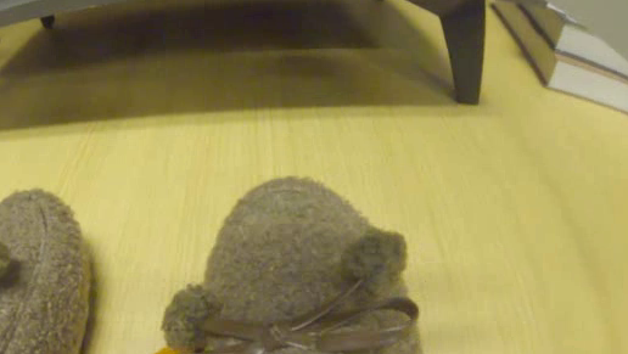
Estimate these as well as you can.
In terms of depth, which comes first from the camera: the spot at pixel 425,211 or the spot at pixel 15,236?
The spot at pixel 15,236

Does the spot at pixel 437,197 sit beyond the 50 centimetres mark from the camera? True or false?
False

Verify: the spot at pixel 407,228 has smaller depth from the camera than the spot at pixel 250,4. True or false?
True

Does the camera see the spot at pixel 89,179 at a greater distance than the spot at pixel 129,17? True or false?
False

